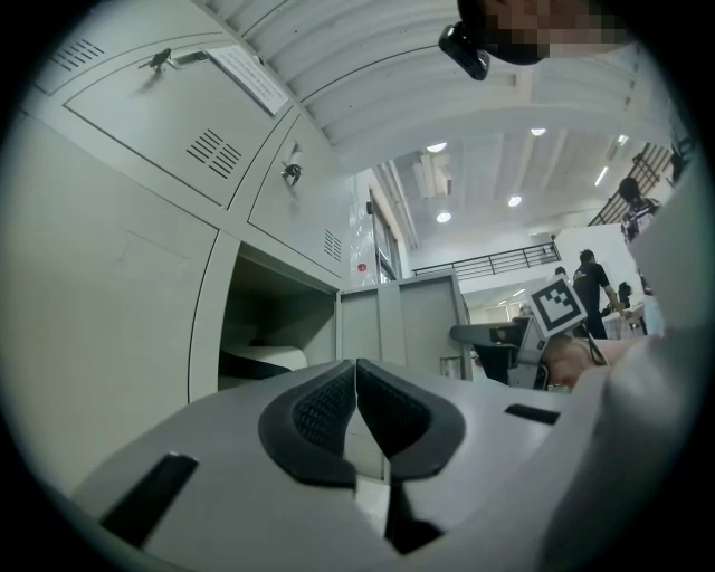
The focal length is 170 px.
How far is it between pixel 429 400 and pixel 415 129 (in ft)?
5.11

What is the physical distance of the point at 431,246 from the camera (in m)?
6.42

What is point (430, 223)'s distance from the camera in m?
5.95

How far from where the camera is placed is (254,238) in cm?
20.6

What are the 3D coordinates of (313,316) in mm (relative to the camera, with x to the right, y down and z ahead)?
(-121, 96, 459)

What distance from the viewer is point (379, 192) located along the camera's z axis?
13.644ft

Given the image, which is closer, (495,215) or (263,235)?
(263,235)

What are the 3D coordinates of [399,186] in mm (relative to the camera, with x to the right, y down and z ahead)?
(1175, -2675, 4227)

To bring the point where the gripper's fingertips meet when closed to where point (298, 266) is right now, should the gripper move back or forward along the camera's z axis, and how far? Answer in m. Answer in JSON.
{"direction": "forward", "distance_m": 0.170}

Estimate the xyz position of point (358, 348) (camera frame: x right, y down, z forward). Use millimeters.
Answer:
(3, 139, 345)

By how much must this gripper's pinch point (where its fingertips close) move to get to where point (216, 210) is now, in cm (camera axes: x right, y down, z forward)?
(-17.6, -14.0, 4.9)

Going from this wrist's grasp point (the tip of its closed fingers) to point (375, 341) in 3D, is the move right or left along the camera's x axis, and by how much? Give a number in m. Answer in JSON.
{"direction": "right", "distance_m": 0.031}

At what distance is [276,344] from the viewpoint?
0.50 meters

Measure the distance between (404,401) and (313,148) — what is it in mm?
548

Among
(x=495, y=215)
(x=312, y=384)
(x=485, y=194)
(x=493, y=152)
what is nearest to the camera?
(x=312, y=384)

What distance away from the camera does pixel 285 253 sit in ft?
0.84

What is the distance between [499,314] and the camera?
5071 mm

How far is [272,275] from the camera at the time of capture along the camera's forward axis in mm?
333

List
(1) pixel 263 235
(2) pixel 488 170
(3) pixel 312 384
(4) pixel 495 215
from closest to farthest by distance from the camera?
1. (3) pixel 312 384
2. (1) pixel 263 235
3. (2) pixel 488 170
4. (4) pixel 495 215

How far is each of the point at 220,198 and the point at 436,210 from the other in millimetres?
6378

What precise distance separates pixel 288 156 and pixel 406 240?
266.12 inches

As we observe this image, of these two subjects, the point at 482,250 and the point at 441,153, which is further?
the point at 482,250

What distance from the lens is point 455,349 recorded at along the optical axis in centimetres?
27.1

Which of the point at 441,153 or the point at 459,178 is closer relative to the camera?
the point at 441,153

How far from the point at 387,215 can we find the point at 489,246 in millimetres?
4103

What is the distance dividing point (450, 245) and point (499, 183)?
2.83 m

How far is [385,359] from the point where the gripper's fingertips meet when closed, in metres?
0.23
